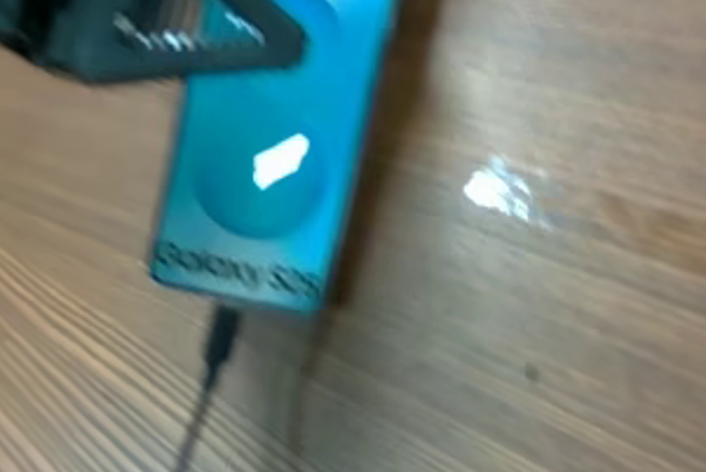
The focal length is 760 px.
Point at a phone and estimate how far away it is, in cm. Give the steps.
Position in the image: (270, 132)
Edge pixels: (189, 88), (366, 126)
Apparent span = sqrt((366 - 189)**2 + (126 - 88)**2) = 181 px
Actual span ~ 6.7 cm
Distance = focal length * actual span / apparent span = 760 * 6.7 / 181 = 28.1 cm
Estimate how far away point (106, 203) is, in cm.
39.9
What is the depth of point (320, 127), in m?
0.285
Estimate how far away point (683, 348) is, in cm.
22.7
